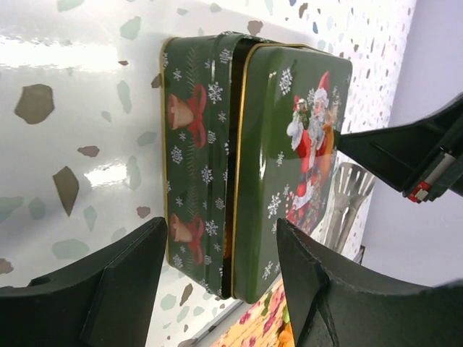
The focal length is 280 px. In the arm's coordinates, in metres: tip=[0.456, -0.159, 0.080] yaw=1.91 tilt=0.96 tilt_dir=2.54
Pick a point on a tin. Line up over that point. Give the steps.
Tin: pixel (253, 110)
Where the gripper would land: (148, 190)
Error right in the picture ≈ 0.025 m
Error up in the picture ≈ 0.056 m
Picture right, in the arm's axes = (cos(yaw), sin(yaw)) = (cos(1.91), sin(1.91)) = (-0.333, 0.943)
Picture up, in the arm's axes = (-sin(yaw), cos(yaw)) = (-0.943, -0.333)
Move = error right × picture right + error up × picture up = 0.025 × (-0.333, 0.943) + 0.056 × (-0.943, -0.333) = (-0.061, 0.005) m
Goal = tip + move = (0.456, -0.159) + (-0.061, 0.005) = (0.395, -0.154) m
Distance to move = √((-0.061)² + 0.005²) = 0.061 m
Lined up before the move (within 0.02 m)? 0.061 ≥ 0.02, so no
